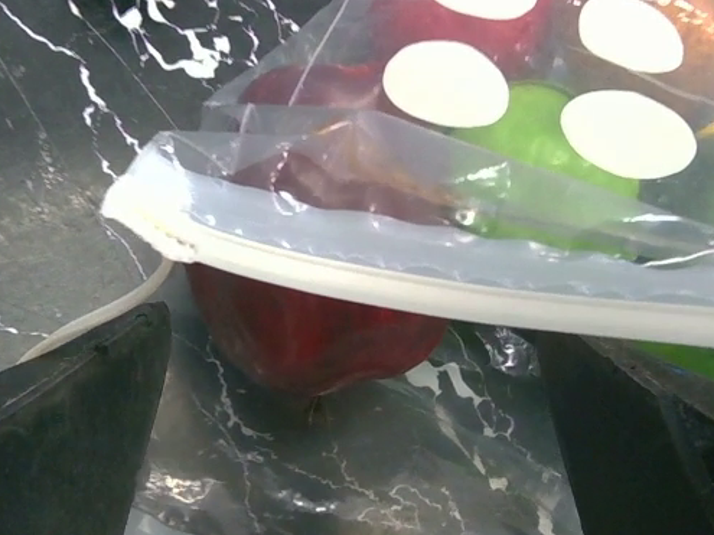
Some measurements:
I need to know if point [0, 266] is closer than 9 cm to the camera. No.
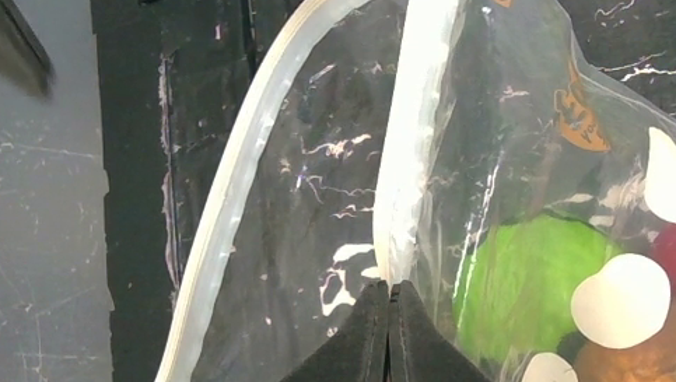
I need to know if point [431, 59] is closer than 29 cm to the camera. Yes.
